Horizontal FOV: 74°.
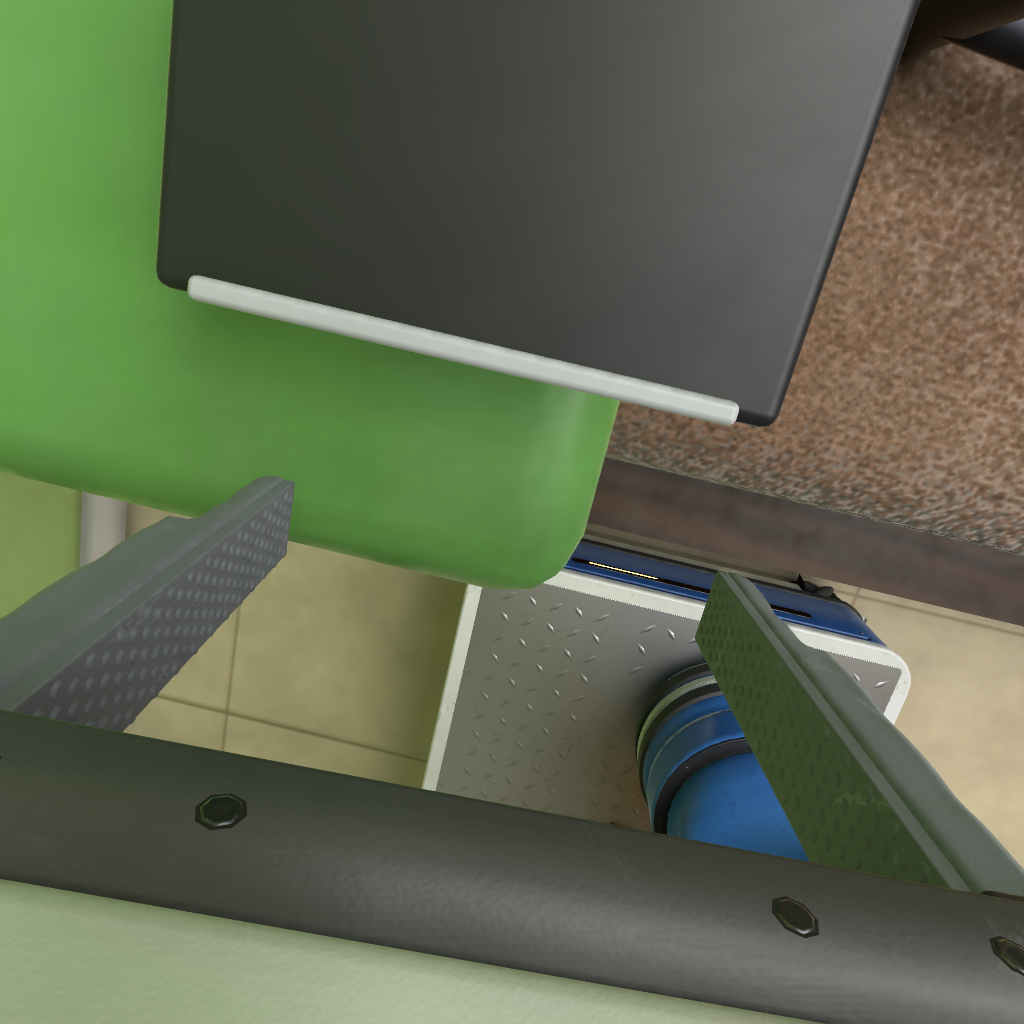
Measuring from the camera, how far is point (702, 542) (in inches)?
32.20

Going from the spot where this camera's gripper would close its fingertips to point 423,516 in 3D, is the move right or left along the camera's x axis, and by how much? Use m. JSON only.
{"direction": "left", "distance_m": 0.029}

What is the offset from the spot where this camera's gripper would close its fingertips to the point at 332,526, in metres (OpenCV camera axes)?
(-0.063, -0.010, 0.043)

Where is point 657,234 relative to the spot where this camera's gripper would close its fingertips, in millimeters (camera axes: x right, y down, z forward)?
(37, -79, -51)

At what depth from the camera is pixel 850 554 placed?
808 mm

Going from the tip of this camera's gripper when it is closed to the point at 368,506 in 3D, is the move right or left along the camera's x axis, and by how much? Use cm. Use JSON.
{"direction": "left", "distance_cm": 4.8}

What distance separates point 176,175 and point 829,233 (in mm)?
152

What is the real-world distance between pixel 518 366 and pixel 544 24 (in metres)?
0.072

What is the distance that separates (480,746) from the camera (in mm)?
865

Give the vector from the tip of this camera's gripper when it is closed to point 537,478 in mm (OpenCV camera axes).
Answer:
(12, -27, 30)

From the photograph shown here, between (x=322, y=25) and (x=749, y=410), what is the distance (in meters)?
0.130

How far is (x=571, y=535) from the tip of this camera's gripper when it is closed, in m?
0.054

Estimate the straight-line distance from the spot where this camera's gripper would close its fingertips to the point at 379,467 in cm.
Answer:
6.2

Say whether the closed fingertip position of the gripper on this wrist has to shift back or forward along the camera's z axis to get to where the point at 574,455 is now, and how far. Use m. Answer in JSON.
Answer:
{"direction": "forward", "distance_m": 0.032}

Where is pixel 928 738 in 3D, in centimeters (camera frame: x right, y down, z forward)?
(68.0, 37.0, 110.9)

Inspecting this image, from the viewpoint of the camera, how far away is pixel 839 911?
0.234 ft

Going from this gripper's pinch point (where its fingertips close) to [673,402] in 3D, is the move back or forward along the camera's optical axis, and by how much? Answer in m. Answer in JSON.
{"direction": "back", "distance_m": 0.044}

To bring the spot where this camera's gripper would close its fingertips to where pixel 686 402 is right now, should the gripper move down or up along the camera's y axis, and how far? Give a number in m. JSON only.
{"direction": "up", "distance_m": 0.042}

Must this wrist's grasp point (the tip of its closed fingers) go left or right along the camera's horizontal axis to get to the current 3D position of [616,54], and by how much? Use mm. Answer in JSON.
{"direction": "right", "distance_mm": 26}

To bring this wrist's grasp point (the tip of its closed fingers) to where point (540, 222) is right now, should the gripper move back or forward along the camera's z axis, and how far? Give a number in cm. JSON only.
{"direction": "back", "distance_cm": 5.0}
